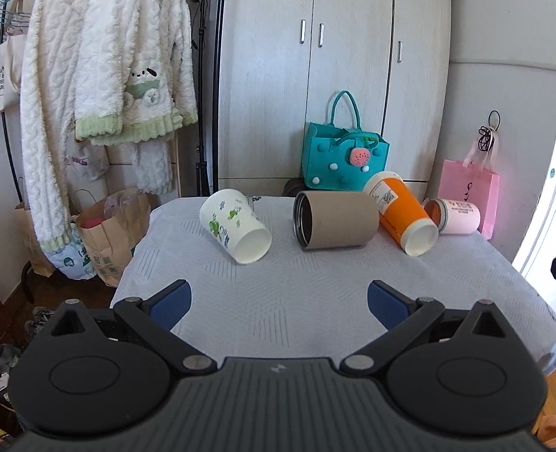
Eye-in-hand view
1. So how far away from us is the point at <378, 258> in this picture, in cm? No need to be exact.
35
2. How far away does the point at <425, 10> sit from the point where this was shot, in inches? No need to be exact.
32
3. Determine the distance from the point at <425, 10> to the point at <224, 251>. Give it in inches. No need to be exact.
51
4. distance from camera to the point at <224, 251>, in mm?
343
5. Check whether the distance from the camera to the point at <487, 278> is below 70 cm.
yes
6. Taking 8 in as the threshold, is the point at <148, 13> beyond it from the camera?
yes
